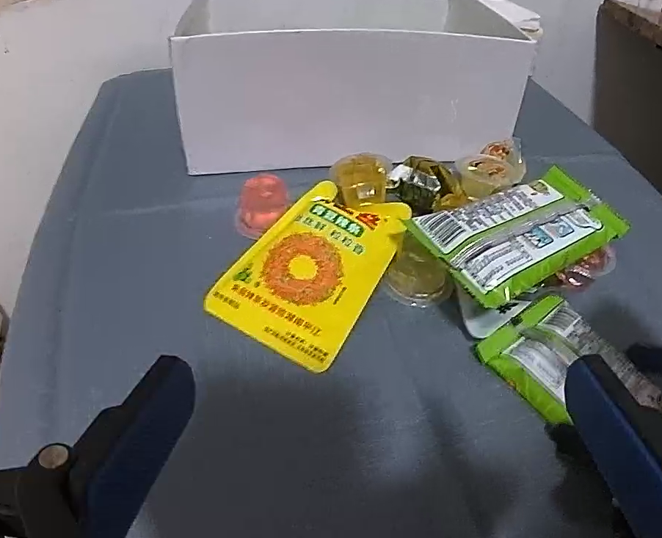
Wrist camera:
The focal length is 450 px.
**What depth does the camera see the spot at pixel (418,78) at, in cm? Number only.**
31.7

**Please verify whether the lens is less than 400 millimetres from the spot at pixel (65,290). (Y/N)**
Y

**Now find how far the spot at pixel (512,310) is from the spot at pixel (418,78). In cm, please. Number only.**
18.6

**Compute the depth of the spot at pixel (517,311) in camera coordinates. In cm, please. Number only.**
25.2

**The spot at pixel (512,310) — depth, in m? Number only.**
0.253

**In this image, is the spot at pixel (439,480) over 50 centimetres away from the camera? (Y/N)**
N

